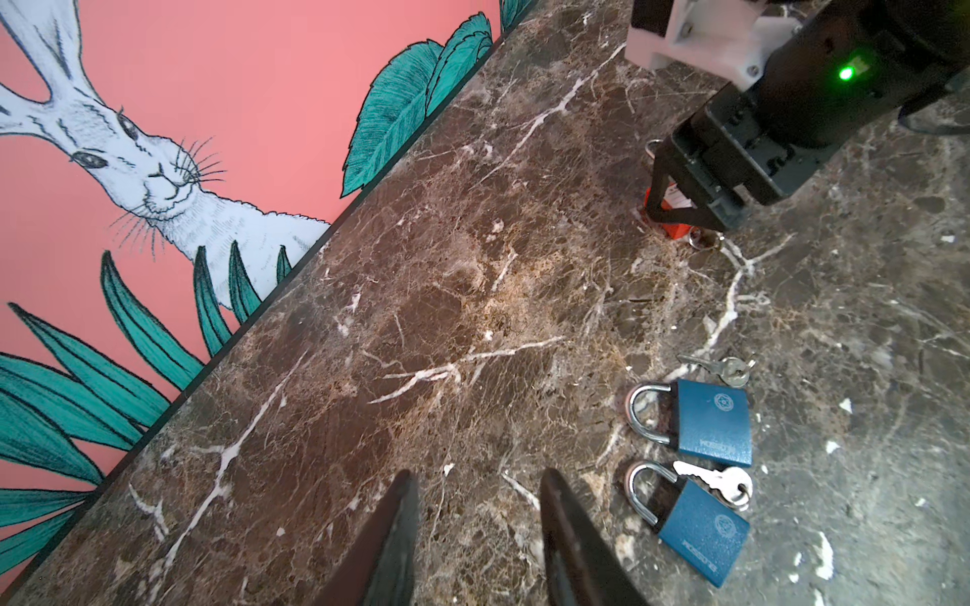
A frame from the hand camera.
To find the ringed key at pixel (x=719, y=483) in a copy of this photo rotated 180 degrees, should you look on the right or left?
left
If the goal is to get the small key at pixel (x=726, y=370) nearer the photo's vertical midline, should I tap its right or left side?
right
Does the right half of the photo contain more or less of the ringed key at pixel (x=719, y=483) than the left half?
more
In image coordinates where y increases downward, which object has the smaller y value: the ringed key at pixel (x=719, y=483) or the small key at pixel (x=726, y=370)?
the small key
